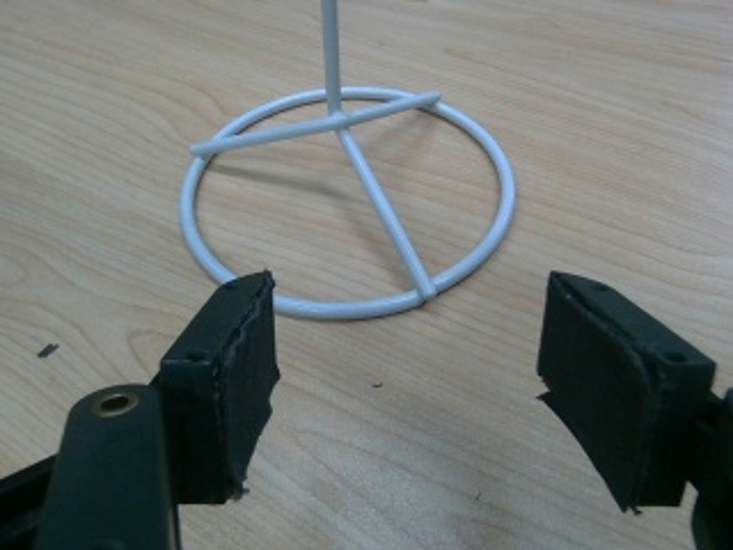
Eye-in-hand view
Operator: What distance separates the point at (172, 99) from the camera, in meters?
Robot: It's roughly 0.254 m from the lens.
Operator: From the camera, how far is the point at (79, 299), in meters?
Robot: Roughly 0.176 m.
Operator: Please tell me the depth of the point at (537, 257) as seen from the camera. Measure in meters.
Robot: Close to 0.182 m.
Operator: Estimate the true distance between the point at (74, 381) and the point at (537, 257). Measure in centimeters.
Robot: Around 16.2 cm, point to point.
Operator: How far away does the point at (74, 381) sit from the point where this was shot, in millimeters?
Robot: It's about 156 mm away.
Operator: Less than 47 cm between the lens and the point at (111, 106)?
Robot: yes
